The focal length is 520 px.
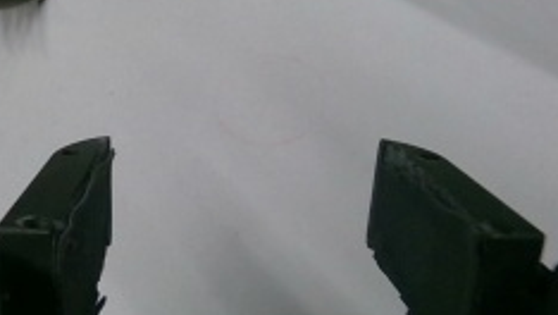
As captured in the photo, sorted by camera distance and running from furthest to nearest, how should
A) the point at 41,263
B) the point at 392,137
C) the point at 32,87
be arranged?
the point at 32,87 → the point at 392,137 → the point at 41,263

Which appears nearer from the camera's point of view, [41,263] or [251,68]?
[41,263]

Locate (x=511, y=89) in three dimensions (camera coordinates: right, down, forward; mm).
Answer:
(73, -22, 180)

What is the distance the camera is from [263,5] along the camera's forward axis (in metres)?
0.208

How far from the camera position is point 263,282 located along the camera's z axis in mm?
152

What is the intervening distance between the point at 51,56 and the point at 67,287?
0.161m

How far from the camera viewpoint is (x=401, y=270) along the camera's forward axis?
0.309 feet

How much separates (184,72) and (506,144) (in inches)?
4.32

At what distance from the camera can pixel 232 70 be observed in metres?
0.192

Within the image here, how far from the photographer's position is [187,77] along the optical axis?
0.632 feet

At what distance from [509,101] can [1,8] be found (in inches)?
8.16

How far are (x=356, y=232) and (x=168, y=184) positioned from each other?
61 millimetres

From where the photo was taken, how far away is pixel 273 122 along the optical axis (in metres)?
0.180

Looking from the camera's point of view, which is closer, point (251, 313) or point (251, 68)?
point (251, 313)

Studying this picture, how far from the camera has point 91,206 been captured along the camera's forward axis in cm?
7.9

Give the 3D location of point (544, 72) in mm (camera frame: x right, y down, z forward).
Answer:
(84, -28, 182)

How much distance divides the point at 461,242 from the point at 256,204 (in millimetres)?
93

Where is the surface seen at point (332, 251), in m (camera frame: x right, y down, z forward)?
(0.015, 0.027, 0.156)

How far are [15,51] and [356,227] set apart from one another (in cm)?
15.7

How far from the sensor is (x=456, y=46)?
0.624 ft

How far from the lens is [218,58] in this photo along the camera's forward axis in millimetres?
196

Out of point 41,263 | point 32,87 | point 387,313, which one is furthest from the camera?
point 32,87
